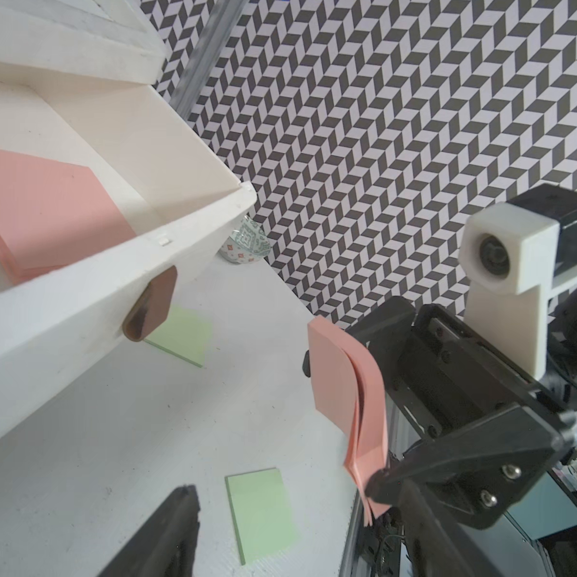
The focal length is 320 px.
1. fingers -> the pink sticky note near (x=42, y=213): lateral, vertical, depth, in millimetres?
Left 131 mm, then up 54 mm, then forward 114 mm.
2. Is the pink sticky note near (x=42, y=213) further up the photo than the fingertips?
Yes.
